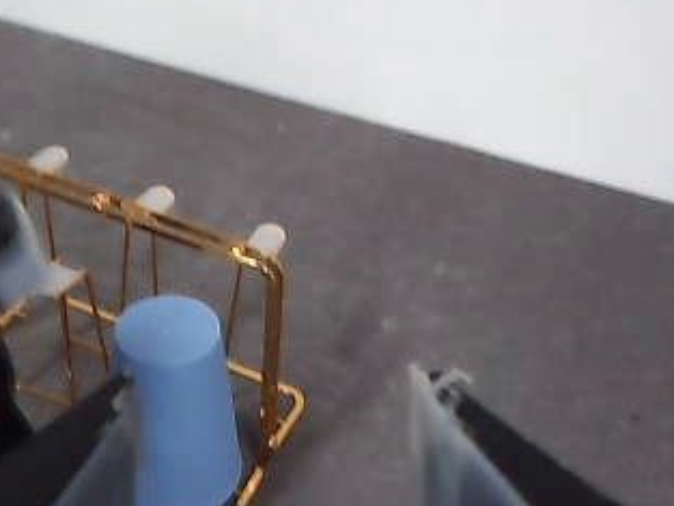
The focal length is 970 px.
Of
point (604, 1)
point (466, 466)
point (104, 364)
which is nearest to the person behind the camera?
point (466, 466)

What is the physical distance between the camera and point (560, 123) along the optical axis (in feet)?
2.931

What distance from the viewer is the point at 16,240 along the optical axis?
429mm

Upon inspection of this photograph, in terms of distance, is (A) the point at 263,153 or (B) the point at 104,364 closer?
(B) the point at 104,364

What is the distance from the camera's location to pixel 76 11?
0.998 m

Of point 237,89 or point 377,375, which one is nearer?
point 377,375

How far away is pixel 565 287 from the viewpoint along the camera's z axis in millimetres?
790

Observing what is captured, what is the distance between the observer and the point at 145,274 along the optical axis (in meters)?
0.749

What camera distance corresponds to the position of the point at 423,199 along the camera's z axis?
2.828 feet

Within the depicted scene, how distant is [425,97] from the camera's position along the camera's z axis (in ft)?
3.036

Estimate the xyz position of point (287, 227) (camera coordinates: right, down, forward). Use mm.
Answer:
(-42, -22, 813)

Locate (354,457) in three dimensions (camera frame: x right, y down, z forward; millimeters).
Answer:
(11, 133, 638)

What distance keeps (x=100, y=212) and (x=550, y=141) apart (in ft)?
1.638

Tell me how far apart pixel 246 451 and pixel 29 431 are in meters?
0.217

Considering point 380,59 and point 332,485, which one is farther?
point 380,59

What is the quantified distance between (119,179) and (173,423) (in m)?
0.385

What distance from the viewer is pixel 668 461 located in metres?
0.664

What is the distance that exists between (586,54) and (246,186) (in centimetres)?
31.7

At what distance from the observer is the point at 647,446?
672mm

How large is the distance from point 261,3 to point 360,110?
14.3 centimetres

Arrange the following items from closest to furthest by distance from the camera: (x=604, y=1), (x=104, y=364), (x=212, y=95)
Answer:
1. (x=104, y=364)
2. (x=604, y=1)
3. (x=212, y=95)

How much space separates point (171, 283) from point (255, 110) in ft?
0.868

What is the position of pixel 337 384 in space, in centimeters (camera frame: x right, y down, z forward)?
(0.0, 9.2, 68.5)
